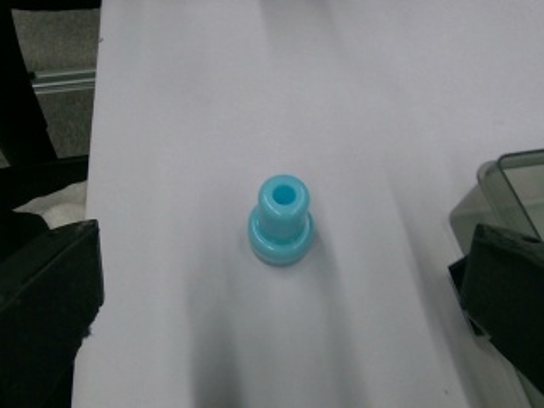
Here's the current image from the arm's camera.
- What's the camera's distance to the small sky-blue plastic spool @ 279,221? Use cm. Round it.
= 13
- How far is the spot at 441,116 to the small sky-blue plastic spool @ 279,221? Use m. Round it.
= 0.12
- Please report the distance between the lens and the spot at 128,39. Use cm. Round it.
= 22
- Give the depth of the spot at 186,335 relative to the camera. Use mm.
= 140
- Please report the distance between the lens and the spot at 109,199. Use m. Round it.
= 0.17
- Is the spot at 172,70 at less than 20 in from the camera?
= yes
